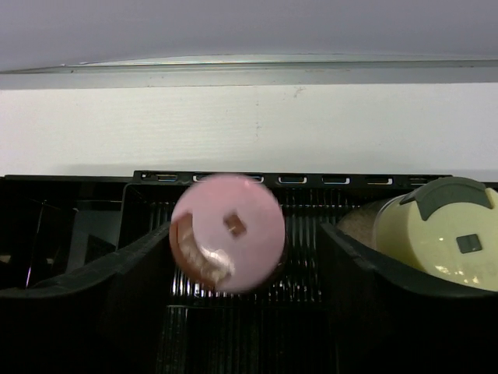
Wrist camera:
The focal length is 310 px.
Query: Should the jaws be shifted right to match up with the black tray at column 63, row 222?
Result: no
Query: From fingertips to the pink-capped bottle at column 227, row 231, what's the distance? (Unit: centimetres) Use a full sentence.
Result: Measured from the fingertips, the pink-capped bottle at column 227, row 231 is 3.0 centimetres away.
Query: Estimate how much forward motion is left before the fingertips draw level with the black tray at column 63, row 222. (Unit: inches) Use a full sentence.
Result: In the gripper's forward direction, the gap from the tips to the black tray at column 63, row 222 measures 1.8 inches.
